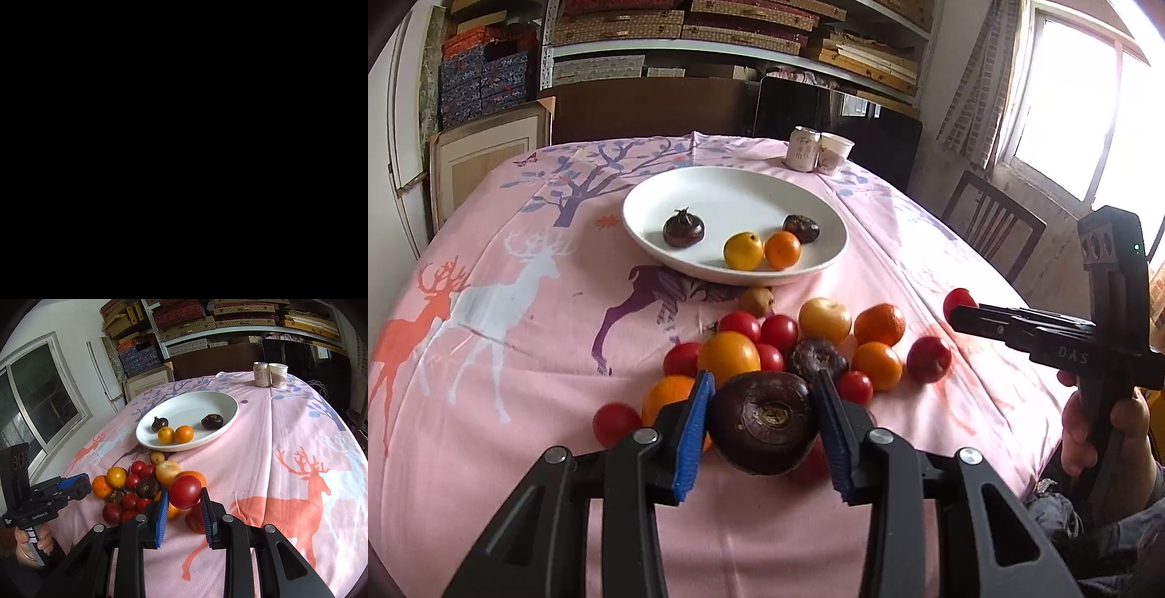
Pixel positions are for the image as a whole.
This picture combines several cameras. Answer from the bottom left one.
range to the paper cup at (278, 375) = 13.7 inches
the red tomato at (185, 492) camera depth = 4.3 inches
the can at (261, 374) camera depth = 15.3 inches
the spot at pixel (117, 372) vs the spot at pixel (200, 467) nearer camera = the spot at pixel (200, 467)
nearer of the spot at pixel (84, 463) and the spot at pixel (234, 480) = the spot at pixel (234, 480)
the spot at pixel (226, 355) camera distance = 38.0 inches
